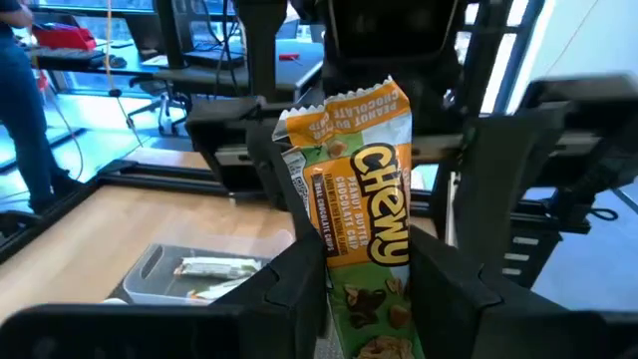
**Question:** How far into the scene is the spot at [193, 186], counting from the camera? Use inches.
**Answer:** Close to 27.5in.

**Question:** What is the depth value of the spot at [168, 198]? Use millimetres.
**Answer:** Depth: 687mm.

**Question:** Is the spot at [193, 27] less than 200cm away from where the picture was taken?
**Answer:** yes

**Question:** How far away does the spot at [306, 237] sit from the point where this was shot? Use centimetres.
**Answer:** I'd estimate 9.4cm.

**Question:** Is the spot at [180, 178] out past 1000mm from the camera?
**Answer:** no

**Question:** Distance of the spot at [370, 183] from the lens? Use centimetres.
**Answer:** Estimated at 8.7cm.

